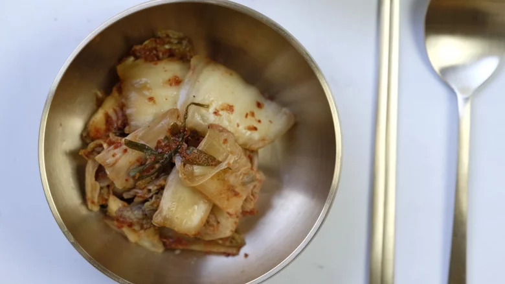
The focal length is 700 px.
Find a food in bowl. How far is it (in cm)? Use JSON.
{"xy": [179, 149], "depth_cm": 31.6}
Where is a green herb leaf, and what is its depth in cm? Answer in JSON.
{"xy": [140, 147], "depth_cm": 31.0}
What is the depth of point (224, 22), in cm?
32.9
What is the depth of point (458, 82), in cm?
34.5
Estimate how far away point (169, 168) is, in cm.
32.5
